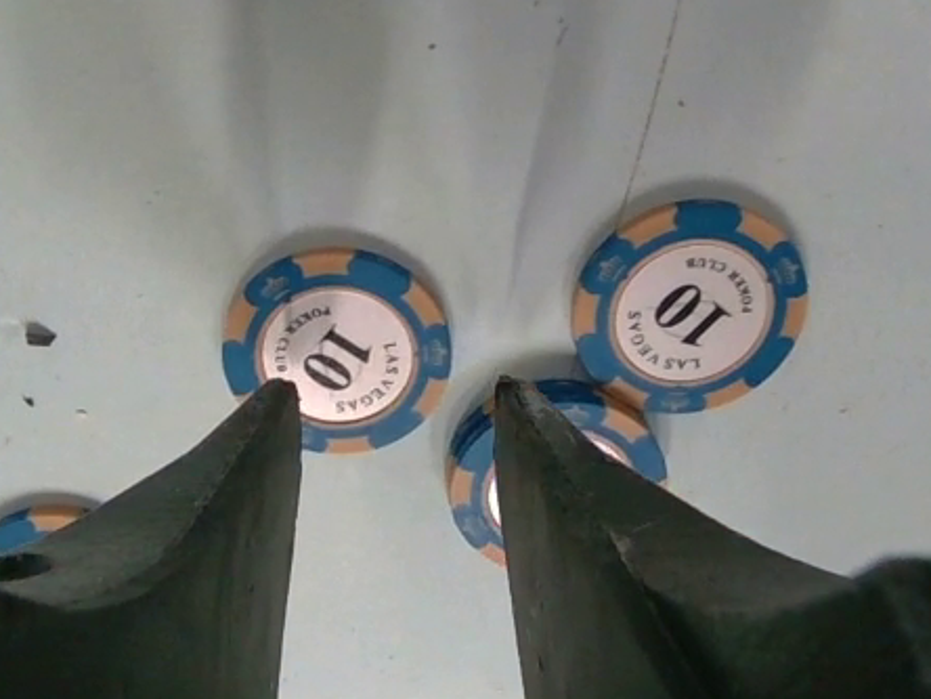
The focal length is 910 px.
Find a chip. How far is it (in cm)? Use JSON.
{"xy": [690, 282], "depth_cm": 15.1}
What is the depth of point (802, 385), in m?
0.163
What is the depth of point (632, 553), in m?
0.079
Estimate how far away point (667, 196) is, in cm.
14.8
